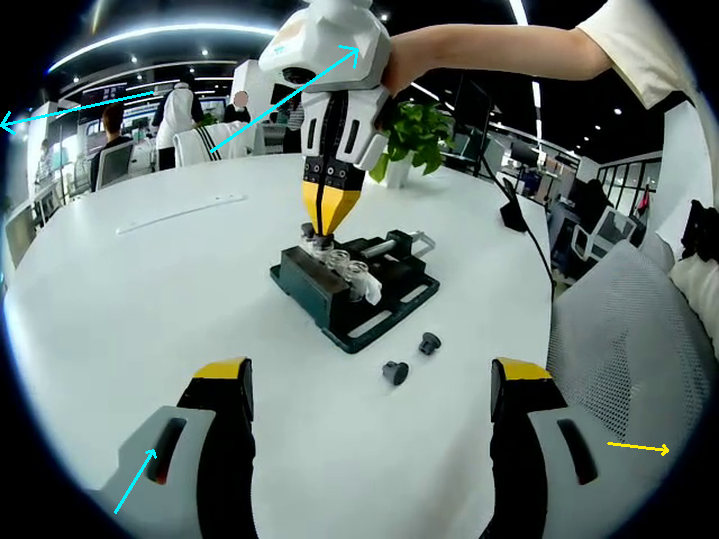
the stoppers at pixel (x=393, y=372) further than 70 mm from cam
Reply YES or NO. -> YES
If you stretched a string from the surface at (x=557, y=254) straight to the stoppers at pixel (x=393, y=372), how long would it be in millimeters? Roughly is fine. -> 3010 mm
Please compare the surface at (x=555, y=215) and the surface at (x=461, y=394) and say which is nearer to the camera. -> the surface at (x=461, y=394)
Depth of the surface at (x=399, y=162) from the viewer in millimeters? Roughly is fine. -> 653 mm
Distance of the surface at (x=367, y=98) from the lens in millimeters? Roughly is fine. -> 140 mm
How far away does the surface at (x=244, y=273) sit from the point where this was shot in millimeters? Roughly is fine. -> 242 mm
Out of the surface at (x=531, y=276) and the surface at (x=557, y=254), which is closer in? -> the surface at (x=531, y=276)
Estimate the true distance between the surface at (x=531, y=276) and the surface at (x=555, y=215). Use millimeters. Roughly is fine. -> 3046 mm
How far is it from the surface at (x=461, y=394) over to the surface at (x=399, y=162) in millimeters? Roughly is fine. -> 637 mm
